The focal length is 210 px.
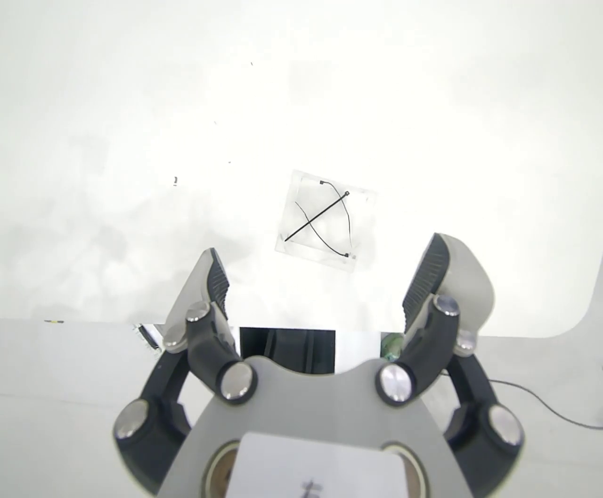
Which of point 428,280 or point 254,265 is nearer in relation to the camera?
point 428,280

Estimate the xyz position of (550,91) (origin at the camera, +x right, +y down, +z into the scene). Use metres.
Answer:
(0.242, -0.148, 0.219)

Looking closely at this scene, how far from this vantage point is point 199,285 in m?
0.095

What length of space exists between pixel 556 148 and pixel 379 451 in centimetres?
33.7

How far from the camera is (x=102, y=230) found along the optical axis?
0.298m

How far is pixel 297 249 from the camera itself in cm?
28.2

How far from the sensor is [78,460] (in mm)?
1435

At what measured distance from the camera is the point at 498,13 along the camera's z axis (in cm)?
21.0

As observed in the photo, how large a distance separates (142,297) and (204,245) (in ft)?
0.439

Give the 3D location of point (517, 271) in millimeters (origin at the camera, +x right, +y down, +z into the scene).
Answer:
(246, 49, 262)

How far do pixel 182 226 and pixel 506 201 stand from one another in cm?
41.1

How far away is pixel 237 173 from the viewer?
0.267 meters

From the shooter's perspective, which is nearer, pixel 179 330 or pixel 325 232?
pixel 179 330

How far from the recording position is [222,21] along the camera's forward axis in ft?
0.766

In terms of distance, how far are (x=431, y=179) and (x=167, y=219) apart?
1.136ft

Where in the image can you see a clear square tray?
(365, 199)

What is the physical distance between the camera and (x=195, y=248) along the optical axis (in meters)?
0.293

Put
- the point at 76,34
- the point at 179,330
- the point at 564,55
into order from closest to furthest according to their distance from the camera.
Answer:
1. the point at 179,330
2. the point at 564,55
3. the point at 76,34
